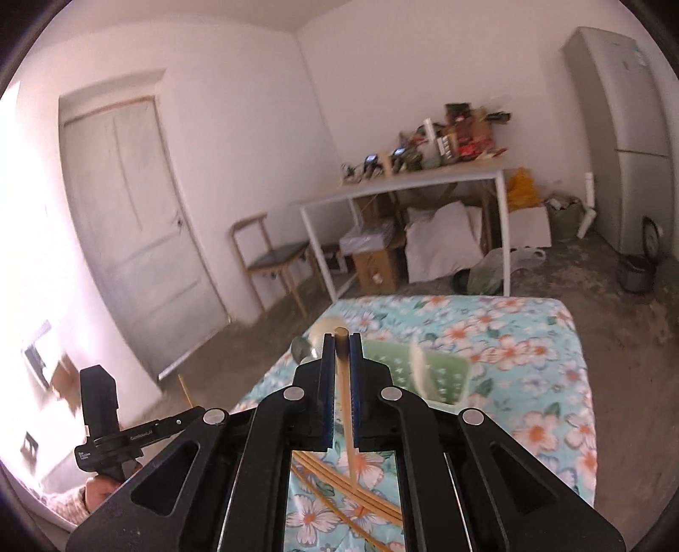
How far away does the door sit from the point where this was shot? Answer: It's about 4.1 feet away.
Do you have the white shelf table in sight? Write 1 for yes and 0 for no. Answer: 1
